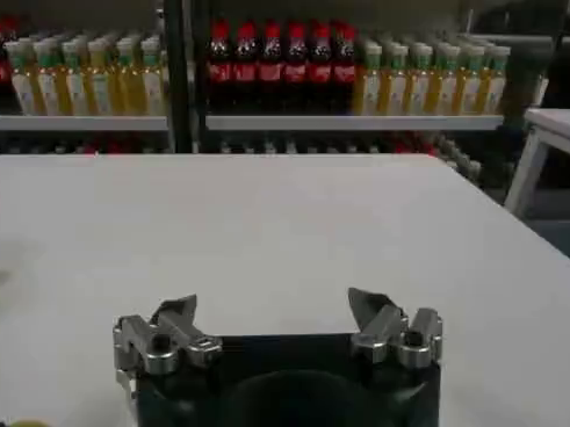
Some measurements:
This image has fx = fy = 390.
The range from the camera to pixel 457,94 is 1.156 m.
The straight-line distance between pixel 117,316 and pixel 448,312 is 0.277 m.
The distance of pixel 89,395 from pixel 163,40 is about 0.903 m.
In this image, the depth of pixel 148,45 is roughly 1.044 m.
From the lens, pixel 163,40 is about 0.939 m away.
